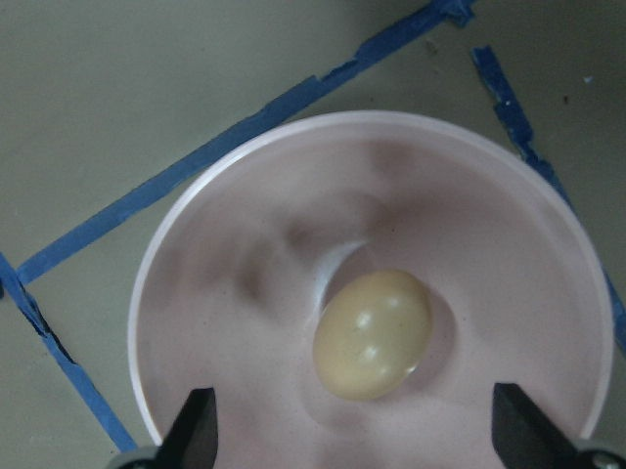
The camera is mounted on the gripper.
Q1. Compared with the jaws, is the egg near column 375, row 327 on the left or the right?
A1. Confirmed: right.

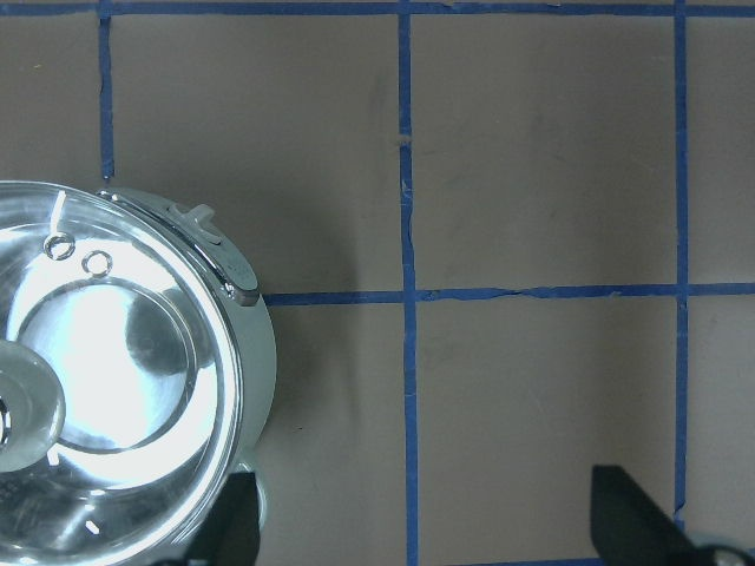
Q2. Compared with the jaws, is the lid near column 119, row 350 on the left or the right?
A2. Confirmed: left.

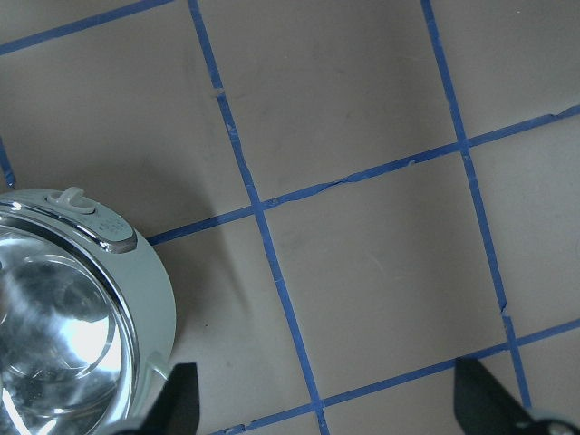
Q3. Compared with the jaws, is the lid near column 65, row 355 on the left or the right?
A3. Confirmed: left.

